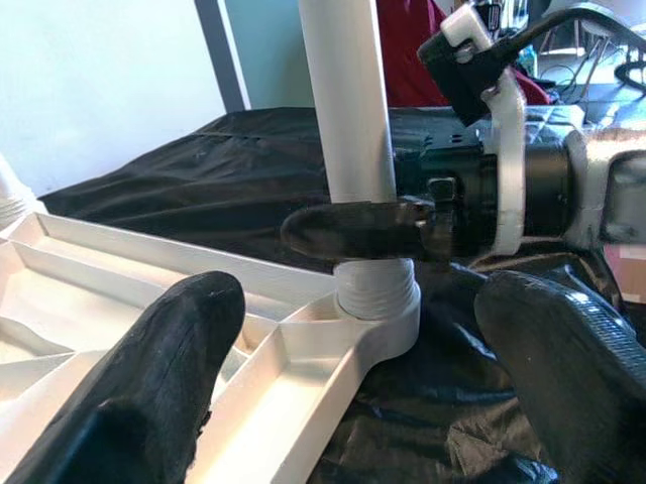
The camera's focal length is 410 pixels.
> If I'm looking through this camera, how far away is pixel column 212, row 324?
about 0.082 m
> Please determine how far apart pixel column 241, row 212 and pixel column 212, row 324 are.
about 0.364 m
> Quick one: depth of pixel column 397, row 216?
about 0.181 m
